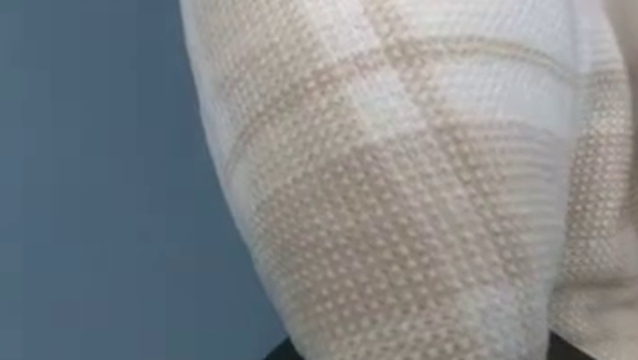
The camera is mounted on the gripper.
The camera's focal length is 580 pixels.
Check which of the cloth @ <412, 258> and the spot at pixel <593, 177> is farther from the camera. spot at pixel <593, 177>
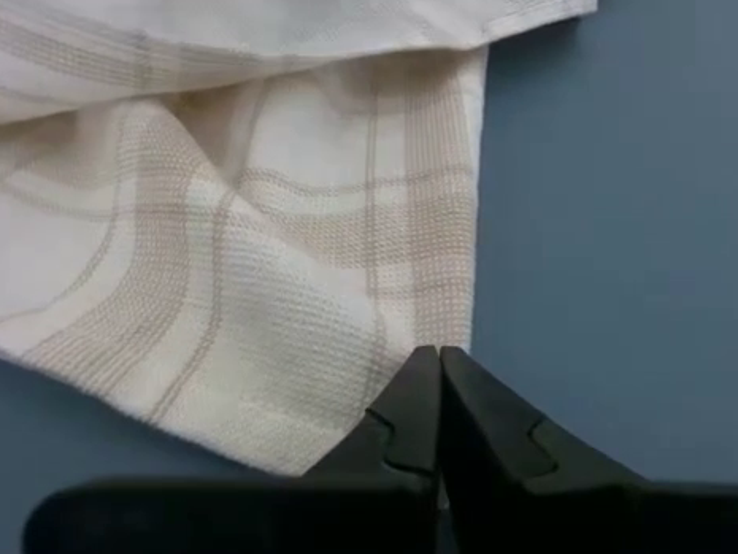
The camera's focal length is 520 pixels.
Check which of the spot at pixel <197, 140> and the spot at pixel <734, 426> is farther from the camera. spot at pixel <197, 140>
